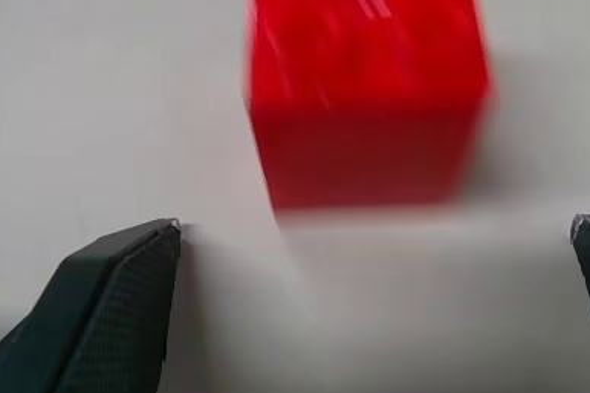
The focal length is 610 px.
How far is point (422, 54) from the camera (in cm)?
7.7
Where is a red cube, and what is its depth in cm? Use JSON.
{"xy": [370, 86], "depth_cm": 7.6}
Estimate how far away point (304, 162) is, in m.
0.087
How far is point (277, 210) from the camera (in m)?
0.102
